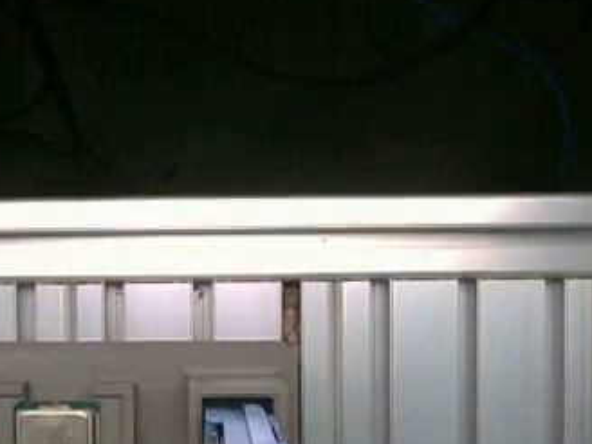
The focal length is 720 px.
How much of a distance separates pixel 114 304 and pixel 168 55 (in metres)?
0.897

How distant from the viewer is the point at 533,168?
122.1cm

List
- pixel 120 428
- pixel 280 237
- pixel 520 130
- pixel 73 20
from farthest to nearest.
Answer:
1. pixel 520 130
2. pixel 73 20
3. pixel 280 237
4. pixel 120 428

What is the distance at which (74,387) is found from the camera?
11.49 inches

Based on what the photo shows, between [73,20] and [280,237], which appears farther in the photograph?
[73,20]

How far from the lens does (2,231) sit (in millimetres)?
305

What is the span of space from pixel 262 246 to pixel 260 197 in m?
0.022

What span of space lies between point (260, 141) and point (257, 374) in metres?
0.880

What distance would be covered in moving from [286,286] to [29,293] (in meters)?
0.115

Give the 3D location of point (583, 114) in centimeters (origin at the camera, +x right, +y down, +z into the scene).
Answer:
(45.8, -16.8, 123.8)

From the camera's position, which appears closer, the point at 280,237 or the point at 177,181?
the point at 280,237

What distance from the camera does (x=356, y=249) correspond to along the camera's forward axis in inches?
12.83

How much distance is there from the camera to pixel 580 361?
33.4cm

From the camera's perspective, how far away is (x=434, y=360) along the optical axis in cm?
32.6

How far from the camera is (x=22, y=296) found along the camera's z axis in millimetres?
305

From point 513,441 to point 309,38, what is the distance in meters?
0.940

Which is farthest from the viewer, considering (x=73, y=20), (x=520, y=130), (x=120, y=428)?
(x=520, y=130)

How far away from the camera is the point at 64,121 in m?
1.118

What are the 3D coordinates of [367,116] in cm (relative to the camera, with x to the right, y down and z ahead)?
(11.0, -16.5, 118.5)

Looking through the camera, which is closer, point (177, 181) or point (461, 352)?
point (461, 352)

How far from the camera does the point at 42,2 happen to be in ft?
3.704

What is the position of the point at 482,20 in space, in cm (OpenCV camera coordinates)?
(29.2, -31.6, 122.3)

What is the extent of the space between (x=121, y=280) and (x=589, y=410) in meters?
0.219
